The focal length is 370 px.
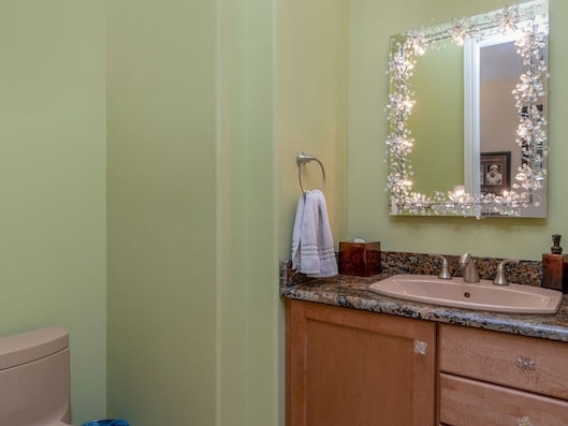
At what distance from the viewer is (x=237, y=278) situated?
4.43 feet

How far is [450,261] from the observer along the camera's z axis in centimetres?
160

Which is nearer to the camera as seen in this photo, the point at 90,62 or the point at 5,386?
the point at 5,386

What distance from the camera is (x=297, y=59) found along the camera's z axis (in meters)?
1.46

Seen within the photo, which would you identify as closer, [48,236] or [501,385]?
[501,385]

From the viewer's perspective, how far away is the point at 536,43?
1.45m

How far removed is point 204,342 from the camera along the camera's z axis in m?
1.30

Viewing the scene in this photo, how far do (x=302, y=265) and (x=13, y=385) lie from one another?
1.05m

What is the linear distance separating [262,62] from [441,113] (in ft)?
2.70

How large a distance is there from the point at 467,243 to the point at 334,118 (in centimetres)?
80

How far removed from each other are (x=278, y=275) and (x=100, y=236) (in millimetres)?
857

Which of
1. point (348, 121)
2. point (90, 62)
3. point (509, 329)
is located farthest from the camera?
point (348, 121)

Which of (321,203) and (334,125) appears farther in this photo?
(334,125)

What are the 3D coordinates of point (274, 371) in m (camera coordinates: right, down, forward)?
(-0.04, 0.60, 1.40)

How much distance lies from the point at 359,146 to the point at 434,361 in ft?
3.44

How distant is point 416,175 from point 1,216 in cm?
169

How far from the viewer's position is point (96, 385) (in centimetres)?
161

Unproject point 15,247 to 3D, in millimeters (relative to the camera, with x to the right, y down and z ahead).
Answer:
(-1022, 131, 1357)

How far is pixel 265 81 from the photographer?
53.5 inches

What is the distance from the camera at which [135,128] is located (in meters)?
1.52

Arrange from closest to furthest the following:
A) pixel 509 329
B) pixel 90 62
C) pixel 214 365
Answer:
pixel 509 329, pixel 214 365, pixel 90 62

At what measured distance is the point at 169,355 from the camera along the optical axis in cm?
141

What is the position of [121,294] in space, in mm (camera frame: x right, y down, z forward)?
(-718, 361, 1602)
